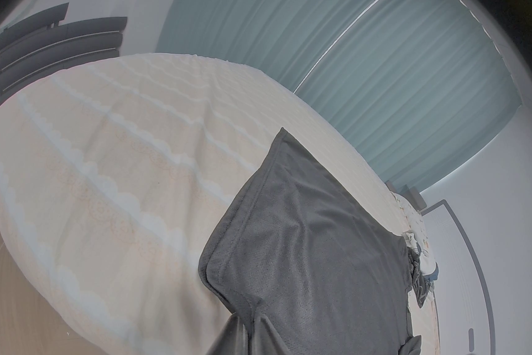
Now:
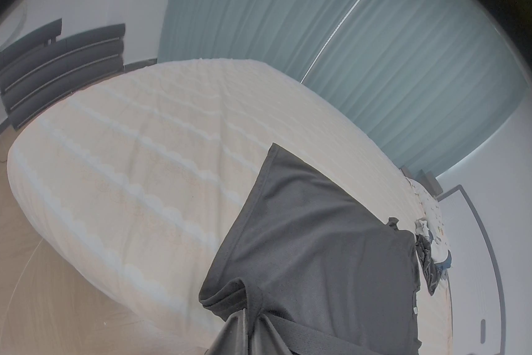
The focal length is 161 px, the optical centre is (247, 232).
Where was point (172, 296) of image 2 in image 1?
[116, 318]
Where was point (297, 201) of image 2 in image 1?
[289, 200]
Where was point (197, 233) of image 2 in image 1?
[158, 230]
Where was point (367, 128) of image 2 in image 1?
[354, 142]
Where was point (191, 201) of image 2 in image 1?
[155, 187]
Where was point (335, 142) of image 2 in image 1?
[327, 149]
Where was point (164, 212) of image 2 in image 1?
[117, 199]
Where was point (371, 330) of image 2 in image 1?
[371, 351]
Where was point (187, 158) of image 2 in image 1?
[160, 139]
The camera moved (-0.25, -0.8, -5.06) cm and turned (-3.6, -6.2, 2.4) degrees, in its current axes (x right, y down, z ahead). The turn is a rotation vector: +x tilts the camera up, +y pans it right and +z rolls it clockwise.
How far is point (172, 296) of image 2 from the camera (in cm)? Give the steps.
In image 1: (116, 318)
Lens distortion: too large to triangulate
Depth by eye ≈ 14.4 cm
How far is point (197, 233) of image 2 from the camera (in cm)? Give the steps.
In image 1: (158, 230)
Lens distortion: too large to triangulate
Depth by eye ≈ 17.6 cm
